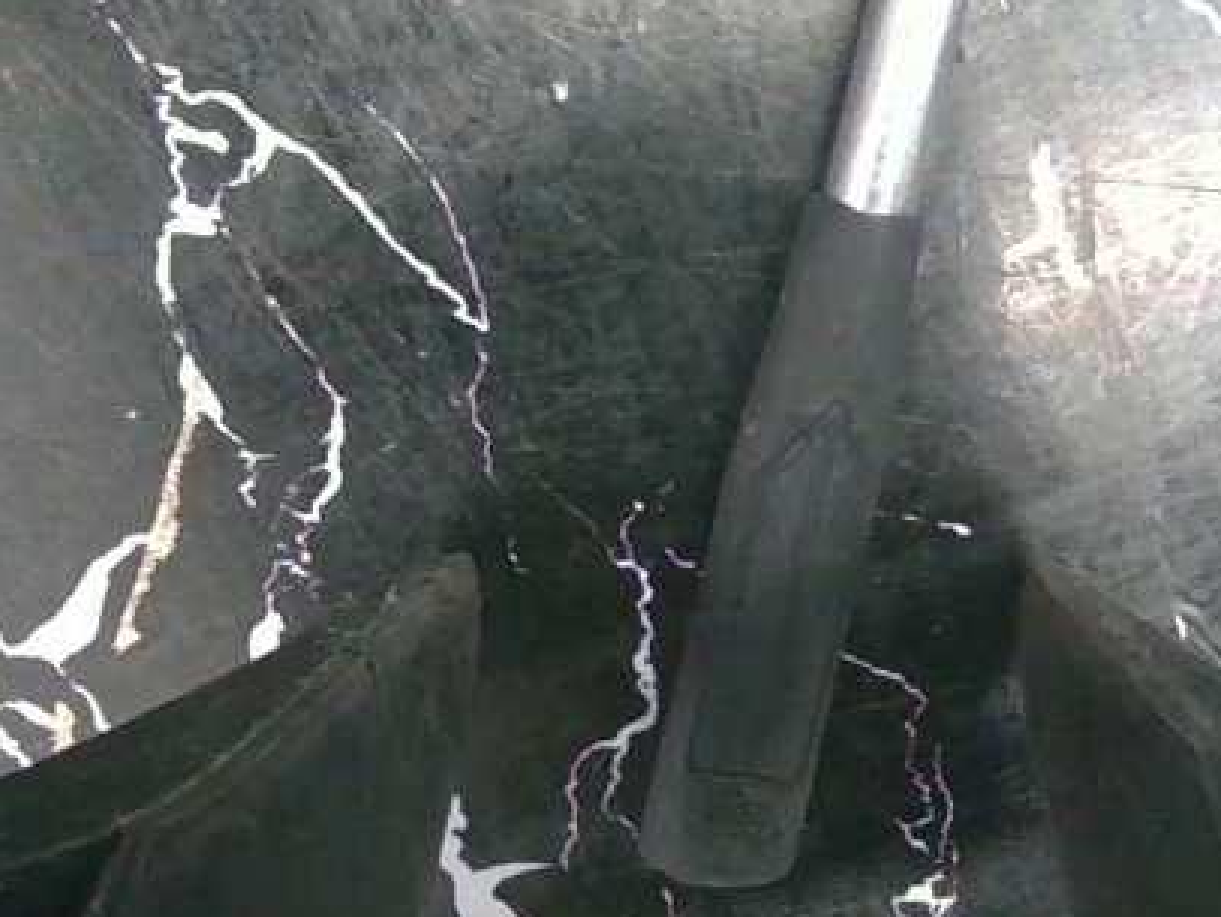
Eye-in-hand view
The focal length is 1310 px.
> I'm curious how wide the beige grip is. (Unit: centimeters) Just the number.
can't see any beige grip
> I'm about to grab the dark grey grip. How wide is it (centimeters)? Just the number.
1.6
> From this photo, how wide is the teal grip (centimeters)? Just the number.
not in frame
